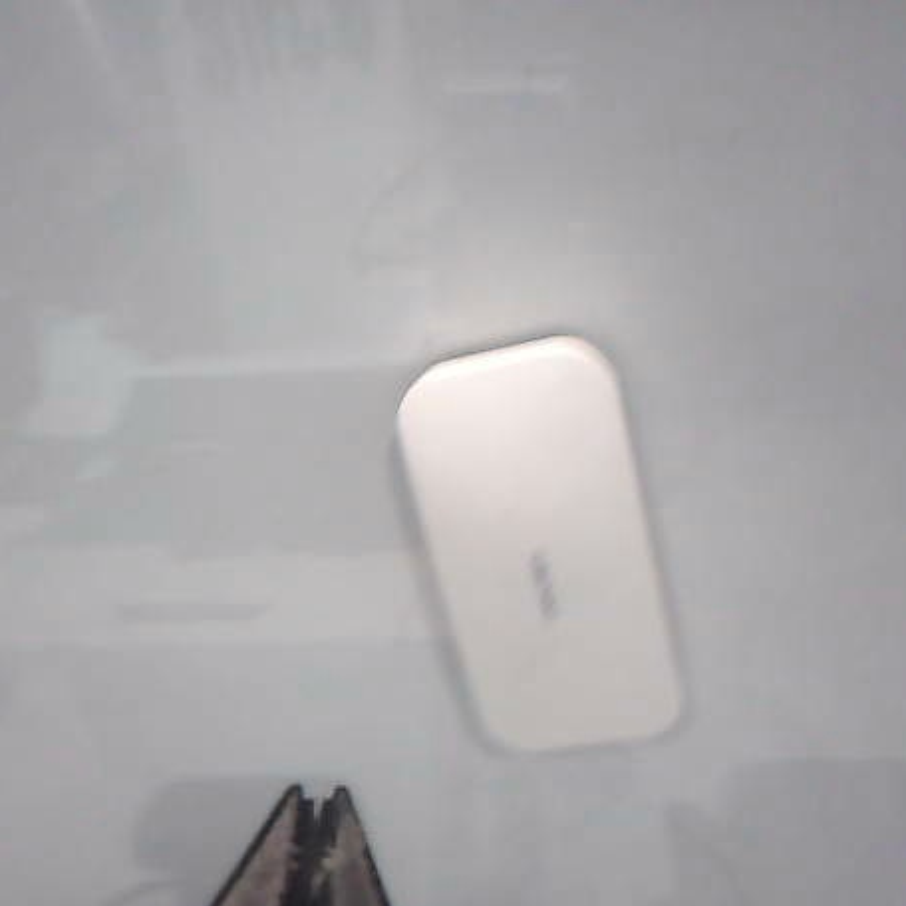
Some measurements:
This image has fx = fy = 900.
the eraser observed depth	26.1 cm.
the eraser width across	6.4 cm.
